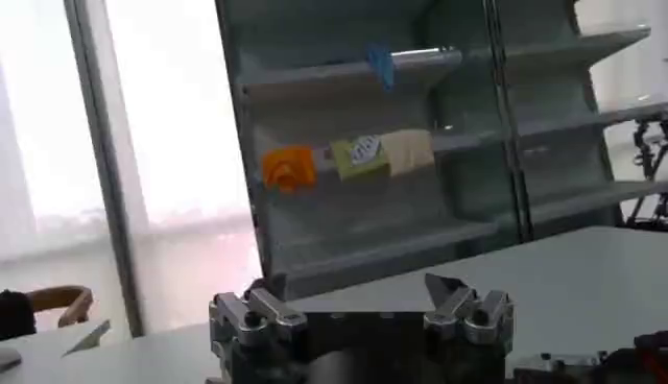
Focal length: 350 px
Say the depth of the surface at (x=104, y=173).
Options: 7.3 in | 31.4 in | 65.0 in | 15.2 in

65.0 in

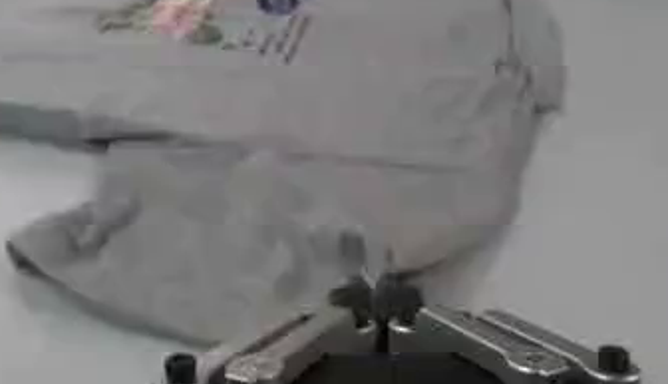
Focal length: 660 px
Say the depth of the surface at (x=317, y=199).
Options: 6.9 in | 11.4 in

11.4 in

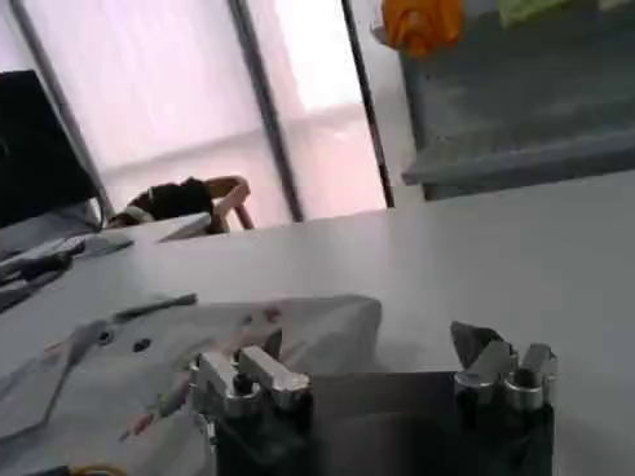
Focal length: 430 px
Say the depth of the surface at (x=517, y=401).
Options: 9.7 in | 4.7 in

4.7 in

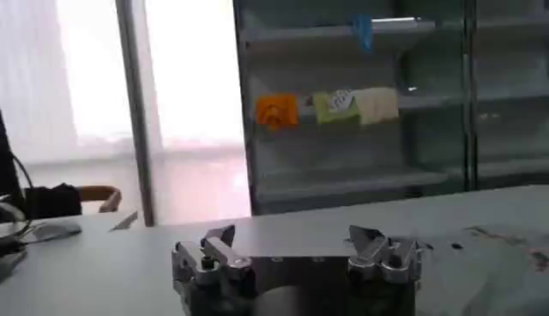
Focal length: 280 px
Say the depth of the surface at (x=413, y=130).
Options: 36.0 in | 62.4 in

62.4 in

